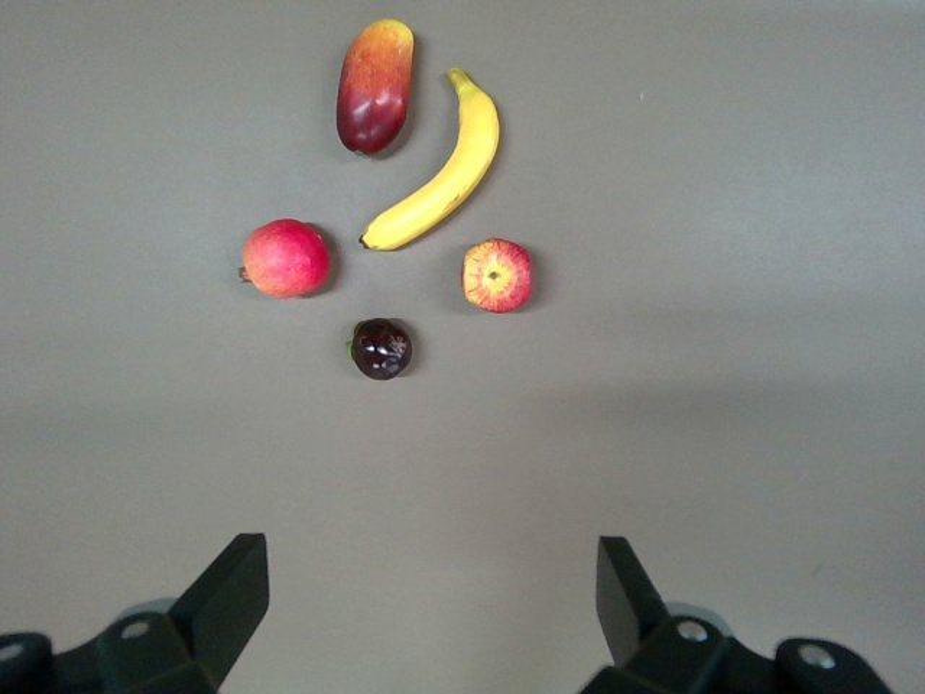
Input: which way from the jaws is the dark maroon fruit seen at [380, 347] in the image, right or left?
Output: Left
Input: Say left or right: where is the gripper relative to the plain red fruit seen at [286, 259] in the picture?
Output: Right
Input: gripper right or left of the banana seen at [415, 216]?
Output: Right
